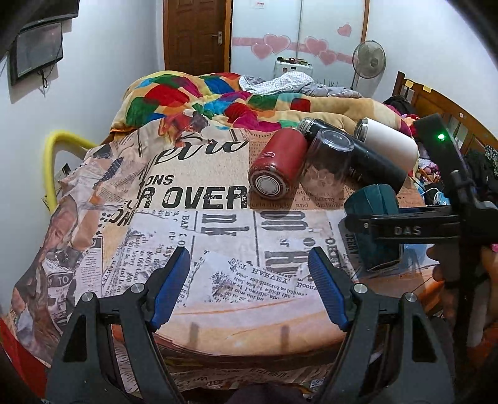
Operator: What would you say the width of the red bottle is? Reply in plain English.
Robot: To grasp the red bottle, the gripper must open about 6 centimeters.
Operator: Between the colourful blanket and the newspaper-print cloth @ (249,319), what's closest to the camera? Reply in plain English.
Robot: Comparing the colourful blanket with the newspaper-print cloth @ (249,319), the nearer to the camera is the newspaper-print cloth.
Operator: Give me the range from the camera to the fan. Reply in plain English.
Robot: Looking through the camera, the fan is about 118 centimeters away.
